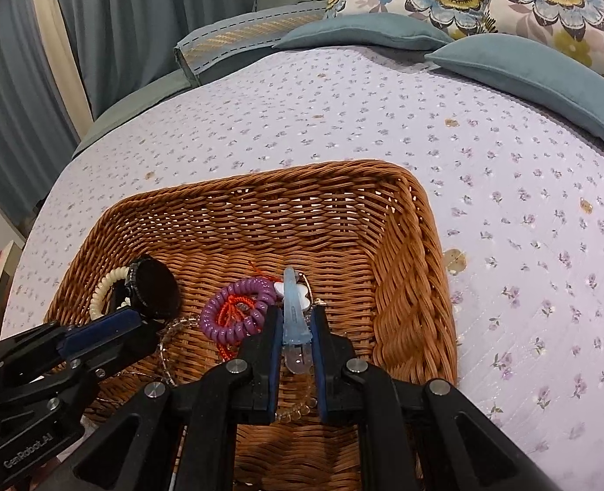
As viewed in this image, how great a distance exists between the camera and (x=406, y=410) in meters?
0.062

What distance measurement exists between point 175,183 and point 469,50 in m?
0.595

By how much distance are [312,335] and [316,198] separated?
0.109 m

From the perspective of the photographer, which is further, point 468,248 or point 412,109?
point 412,109

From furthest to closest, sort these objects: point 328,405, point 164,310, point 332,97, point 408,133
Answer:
1. point 332,97
2. point 408,133
3. point 164,310
4. point 328,405

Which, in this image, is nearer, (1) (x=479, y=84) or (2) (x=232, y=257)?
(2) (x=232, y=257)

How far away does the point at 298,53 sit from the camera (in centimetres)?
70.4

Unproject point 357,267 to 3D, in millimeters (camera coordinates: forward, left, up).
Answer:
(183, -39, -15)

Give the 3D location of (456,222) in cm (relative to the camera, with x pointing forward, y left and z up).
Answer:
(20.5, -13.4, 1.9)

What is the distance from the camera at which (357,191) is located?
176 millimetres

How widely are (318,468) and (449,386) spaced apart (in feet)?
0.244

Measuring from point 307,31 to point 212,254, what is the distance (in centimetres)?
85.2

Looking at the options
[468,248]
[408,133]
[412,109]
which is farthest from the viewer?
[412,109]

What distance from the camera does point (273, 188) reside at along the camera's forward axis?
189 mm

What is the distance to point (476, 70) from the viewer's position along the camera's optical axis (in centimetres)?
35.2

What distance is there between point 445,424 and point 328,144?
1.054ft

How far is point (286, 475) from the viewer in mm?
87

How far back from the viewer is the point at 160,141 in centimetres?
47.5

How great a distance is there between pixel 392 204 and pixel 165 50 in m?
2.255

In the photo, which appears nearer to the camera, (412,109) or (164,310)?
(164,310)

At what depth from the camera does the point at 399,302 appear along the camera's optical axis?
0.129 m

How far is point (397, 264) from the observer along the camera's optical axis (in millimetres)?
144

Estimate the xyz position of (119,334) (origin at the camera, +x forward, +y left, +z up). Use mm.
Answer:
(116, 100, -49)
